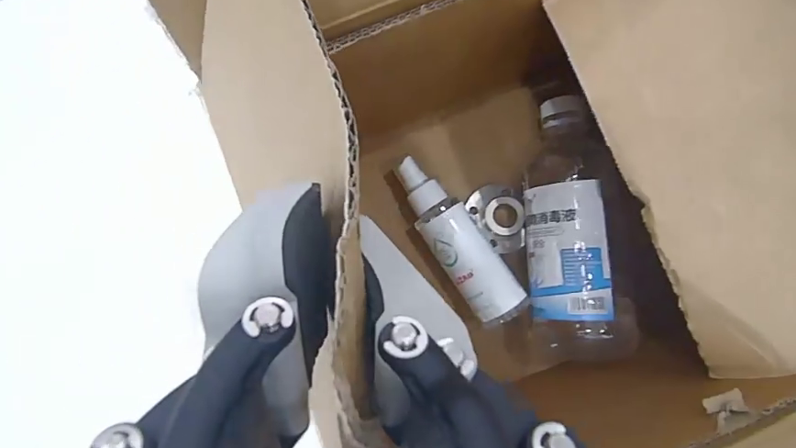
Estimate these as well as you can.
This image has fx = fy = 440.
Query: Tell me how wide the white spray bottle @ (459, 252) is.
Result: Looks like 3.7 cm.
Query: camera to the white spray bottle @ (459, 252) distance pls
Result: Roughly 31.1 cm from the viewpoint.
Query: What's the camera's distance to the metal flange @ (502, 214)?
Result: The camera is 34.3 cm from the metal flange @ (502, 214).
